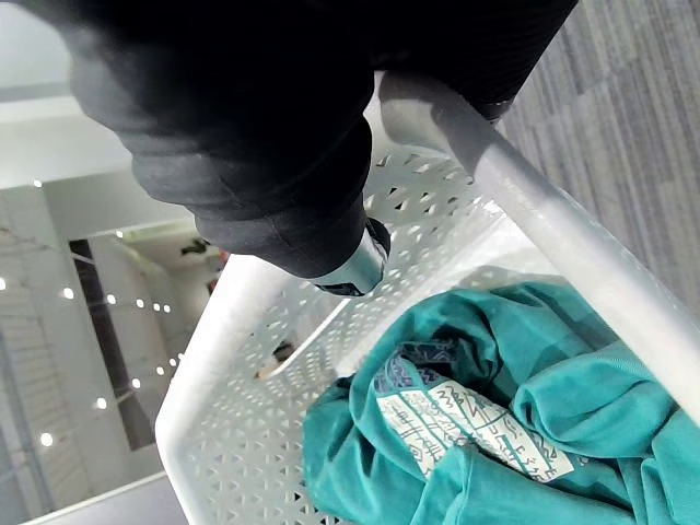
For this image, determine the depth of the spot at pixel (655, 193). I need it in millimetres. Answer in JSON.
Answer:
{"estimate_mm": 645}
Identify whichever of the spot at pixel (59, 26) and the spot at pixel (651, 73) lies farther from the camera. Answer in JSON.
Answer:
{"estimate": "spot at pixel (651, 73)"}
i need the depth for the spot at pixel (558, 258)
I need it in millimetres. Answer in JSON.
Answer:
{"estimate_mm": 63}
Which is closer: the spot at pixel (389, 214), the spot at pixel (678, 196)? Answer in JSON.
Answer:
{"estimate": "spot at pixel (389, 214)"}
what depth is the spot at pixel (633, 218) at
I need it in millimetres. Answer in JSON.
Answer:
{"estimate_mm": 693}
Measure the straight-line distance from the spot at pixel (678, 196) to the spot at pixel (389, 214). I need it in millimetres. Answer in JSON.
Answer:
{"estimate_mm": 791}
